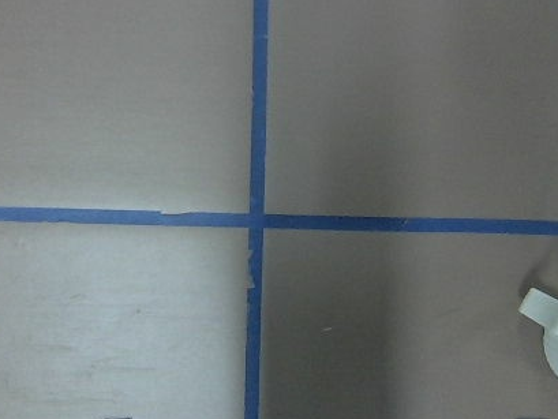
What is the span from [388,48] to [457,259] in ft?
0.493

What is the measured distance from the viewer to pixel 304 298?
17.07 inches

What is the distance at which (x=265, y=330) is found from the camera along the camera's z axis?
1.427 feet

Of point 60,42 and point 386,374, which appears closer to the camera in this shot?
point 60,42

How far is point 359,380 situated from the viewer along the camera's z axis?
1.446ft

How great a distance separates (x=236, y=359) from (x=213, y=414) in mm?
42

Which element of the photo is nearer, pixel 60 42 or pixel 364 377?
pixel 60 42

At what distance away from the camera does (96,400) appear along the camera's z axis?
43.6 centimetres

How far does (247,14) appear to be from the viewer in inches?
16.26

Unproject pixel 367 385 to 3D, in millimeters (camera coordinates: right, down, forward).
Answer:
(62, 122, 441)

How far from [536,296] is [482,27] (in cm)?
18.1

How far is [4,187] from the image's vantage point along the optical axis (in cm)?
41.9

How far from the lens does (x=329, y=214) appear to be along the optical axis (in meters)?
0.428

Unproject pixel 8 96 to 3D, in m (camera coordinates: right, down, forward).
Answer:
(-0.177, -0.074, 0.413)

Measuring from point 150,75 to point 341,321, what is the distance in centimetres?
21.0

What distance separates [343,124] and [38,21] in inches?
8.26

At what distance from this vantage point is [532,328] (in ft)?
1.449

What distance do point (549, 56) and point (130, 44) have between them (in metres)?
0.277

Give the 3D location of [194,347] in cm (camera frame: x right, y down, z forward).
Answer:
(-5.8, 9.5, 43.4)

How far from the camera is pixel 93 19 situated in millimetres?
410
